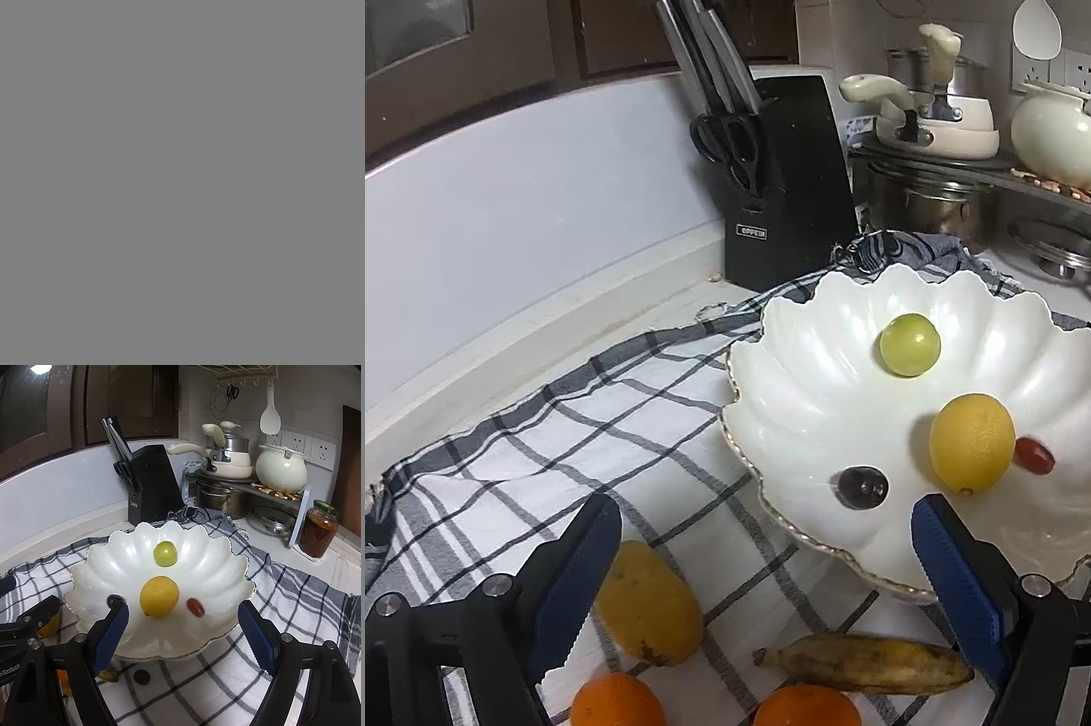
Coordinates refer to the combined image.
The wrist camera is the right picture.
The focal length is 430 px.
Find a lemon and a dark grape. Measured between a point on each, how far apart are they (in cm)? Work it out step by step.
Lemon: at (972, 442), depth ≈ 22.0 cm
Dark grape: at (862, 488), depth ≈ 23.3 cm
Difference in the image plane ≈ 6.6 cm
Depth difference = 23.3 - 22.0 = 1.3 cm
Total distance = sqrt(difference in the image plane^2 + depth difference^2) = sqrt(6.6^2 + 1.3^2) = 6.7 cm
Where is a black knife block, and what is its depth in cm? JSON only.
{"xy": [779, 183], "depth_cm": 38.6}
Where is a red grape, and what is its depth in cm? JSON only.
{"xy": [1035, 456], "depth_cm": 24.6}
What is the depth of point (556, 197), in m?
0.34
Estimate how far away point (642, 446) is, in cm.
30.7
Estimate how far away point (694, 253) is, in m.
0.48
